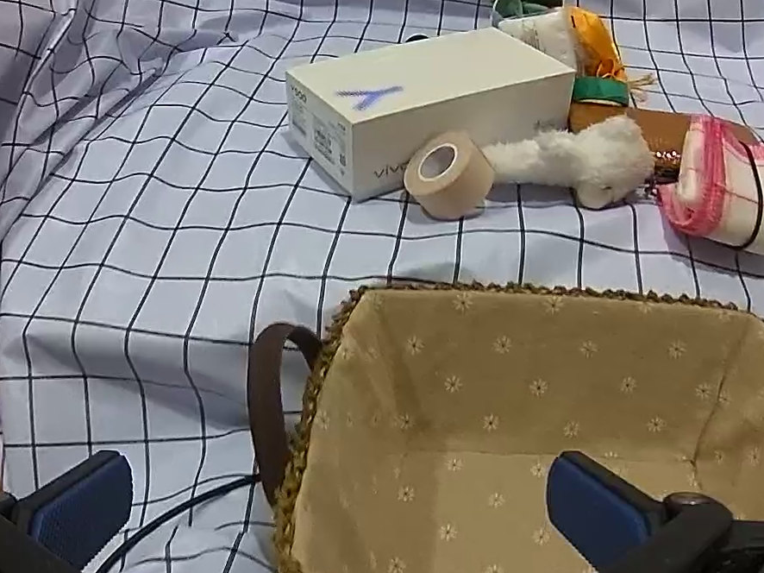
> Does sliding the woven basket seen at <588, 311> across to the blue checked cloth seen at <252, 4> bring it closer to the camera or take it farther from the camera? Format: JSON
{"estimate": "farther"}
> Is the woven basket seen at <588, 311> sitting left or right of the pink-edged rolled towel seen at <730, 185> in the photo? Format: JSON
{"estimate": "left"}
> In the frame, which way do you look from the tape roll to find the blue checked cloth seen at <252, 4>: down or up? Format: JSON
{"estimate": "up"}
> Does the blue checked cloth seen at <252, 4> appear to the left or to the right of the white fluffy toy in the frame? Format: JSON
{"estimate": "left"}
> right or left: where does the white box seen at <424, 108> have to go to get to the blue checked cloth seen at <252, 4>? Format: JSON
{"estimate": "left"}
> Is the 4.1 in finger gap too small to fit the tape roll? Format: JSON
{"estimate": false}
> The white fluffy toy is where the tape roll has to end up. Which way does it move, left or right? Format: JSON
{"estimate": "right"}
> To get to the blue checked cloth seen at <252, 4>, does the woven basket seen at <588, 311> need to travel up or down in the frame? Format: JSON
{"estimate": "up"}
